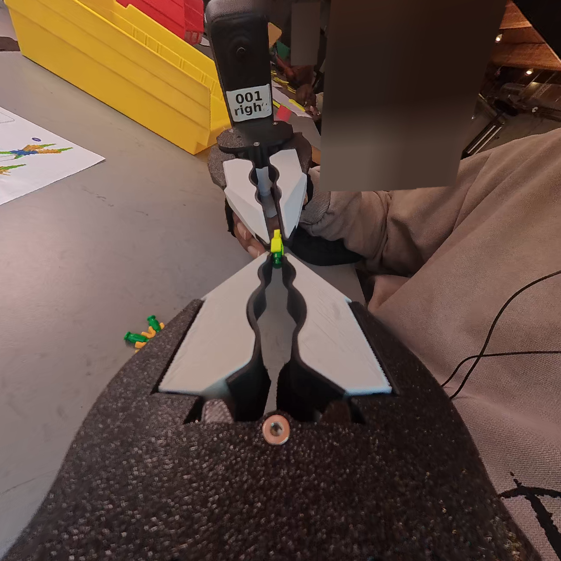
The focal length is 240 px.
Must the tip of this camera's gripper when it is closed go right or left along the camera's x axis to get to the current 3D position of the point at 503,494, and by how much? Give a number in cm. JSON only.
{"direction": "right", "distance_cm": 15.2}

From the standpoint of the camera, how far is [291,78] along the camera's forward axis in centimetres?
249.3

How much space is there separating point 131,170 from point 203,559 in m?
0.358

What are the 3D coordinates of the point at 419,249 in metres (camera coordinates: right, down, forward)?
(0.203, -0.045, 0.343)

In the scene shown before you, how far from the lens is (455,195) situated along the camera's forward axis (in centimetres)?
31.3

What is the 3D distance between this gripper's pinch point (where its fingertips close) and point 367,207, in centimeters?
25.9

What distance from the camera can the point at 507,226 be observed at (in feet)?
0.781

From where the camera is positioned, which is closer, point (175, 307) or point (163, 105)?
point (175, 307)

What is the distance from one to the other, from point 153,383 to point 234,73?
23.8 cm

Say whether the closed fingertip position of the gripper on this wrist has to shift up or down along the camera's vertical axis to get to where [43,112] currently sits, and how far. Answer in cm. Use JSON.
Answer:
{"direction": "up", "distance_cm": 18.8}

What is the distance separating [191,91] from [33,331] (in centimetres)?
34.5

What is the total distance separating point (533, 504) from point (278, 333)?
20.6 centimetres

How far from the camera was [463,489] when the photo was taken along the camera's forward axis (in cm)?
4.7

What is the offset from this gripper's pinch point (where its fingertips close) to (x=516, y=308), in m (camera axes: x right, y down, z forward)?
(0.202, 0.039, 0.049)

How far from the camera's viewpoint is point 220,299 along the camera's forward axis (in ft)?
0.317

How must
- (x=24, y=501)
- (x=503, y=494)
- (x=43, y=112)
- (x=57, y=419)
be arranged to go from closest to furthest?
1. (x=24, y=501)
2. (x=57, y=419)
3. (x=503, y=494)
4. (x=43, y=112)

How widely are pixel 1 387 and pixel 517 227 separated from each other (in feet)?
1.344

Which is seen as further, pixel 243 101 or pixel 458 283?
pixel 458 283

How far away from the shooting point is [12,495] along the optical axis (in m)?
0.106

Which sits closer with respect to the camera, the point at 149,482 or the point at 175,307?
the point at 149,482

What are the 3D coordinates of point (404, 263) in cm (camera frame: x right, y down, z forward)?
(19.8, -2.6, 37.6)

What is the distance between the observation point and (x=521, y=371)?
18.4 centimetres

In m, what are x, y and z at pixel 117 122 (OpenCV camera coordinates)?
(-0.241, -0.233, 0.347)

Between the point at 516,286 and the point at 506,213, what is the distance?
0.281ft

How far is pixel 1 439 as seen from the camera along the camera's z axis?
114 millimetres

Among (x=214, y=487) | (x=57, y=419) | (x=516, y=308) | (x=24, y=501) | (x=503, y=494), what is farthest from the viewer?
(x=516, y=308)

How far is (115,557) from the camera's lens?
0.120 ft
